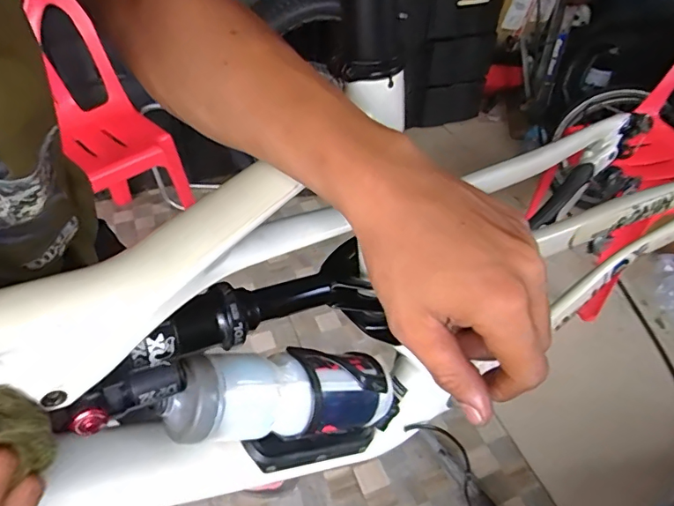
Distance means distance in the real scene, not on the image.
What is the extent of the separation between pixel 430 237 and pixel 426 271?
17 millimetres

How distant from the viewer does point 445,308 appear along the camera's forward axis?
231 millimetres

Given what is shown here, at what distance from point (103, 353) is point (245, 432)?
15.8 cm

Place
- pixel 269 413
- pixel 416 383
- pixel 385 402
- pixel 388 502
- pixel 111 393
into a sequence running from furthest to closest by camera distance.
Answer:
1. pixel 388 502
2. pixel 416 383
3. pixel 385 402
4. pixel 269 413
5. pixel 111 393

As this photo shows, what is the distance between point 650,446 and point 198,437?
4.314ft

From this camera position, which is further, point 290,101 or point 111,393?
point 111,393

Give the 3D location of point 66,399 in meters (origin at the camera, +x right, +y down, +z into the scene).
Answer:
(-0.160, 0.087, 0.291)

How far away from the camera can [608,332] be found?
143.0cm

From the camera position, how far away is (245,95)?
0.935 feet

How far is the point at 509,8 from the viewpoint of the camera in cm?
206.0

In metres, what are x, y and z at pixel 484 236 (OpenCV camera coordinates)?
(0.070, -0.008, 0.234)

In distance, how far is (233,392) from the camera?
0.39 metres

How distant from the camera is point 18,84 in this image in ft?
0.80

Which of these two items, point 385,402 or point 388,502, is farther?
point 388,502

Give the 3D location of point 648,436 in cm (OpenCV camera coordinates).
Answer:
(80.1, 47.3, 127.1)

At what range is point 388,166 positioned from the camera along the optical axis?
0.25m

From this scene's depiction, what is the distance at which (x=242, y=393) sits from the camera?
1.306ft

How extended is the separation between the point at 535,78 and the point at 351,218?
2.15 metres

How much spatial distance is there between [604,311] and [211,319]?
1457 millimetres

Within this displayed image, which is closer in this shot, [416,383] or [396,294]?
[396,294]

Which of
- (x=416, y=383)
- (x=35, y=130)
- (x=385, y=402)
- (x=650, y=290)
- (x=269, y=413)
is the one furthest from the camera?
(x=650, y=290)

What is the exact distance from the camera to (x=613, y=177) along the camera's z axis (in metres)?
0.75

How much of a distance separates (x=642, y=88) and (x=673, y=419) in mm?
1111
